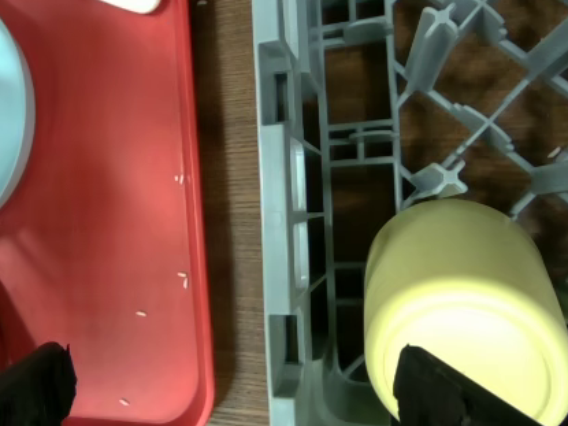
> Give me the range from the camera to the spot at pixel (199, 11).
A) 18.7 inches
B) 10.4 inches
B
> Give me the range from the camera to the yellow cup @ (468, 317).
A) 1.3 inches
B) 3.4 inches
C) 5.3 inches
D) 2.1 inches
C
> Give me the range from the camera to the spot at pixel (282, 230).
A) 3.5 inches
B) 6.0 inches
B
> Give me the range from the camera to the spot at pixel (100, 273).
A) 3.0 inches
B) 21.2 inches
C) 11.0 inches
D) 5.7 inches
C
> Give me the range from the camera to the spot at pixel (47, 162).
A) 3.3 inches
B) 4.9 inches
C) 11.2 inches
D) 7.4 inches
C
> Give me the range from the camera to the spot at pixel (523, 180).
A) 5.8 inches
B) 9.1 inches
B
